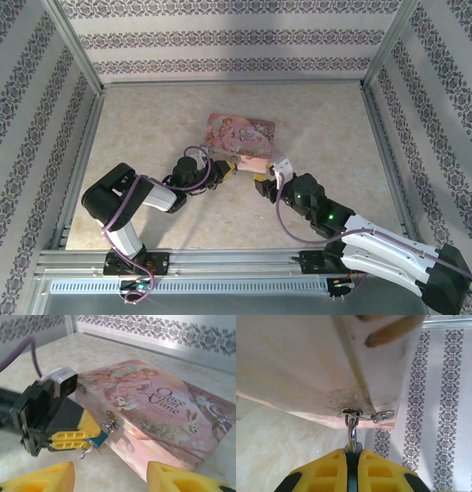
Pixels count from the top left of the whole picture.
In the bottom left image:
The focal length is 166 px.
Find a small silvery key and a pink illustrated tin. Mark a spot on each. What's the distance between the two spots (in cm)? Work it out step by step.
Small silvery key: pixel (85, 452), depth ~ 23.7 cm
Pink illustrated tin: pixel (159, 409), depth ~ 24.7 cm
Difference in the image plane ~ 12.6 cm
Depth difference = 24.7 - 23.7 = 1.0 cm
Distance = sqrt(difference in the image plane**2 + depth difference**2) = sqrt(12.6**2 + 1.0**2) = 12.6 cm
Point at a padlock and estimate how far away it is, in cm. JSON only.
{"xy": [100, 440], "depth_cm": 22.4}
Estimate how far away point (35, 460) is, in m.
0.300
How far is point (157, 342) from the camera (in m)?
0.622
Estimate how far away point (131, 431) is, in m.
0.224
